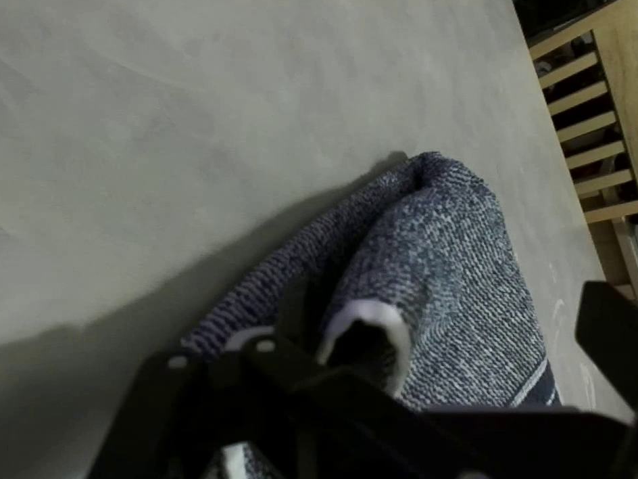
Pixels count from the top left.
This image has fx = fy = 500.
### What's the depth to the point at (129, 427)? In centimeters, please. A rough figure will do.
Maybe 9 cm.

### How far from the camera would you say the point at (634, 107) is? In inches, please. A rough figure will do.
About 39 in from the camera.

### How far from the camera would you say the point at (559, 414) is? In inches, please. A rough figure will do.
Roughly 4 in.

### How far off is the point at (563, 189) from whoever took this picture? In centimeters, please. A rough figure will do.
Close to 64 cm.

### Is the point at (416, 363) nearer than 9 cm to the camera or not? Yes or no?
no

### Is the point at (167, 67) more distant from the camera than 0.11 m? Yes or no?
yes

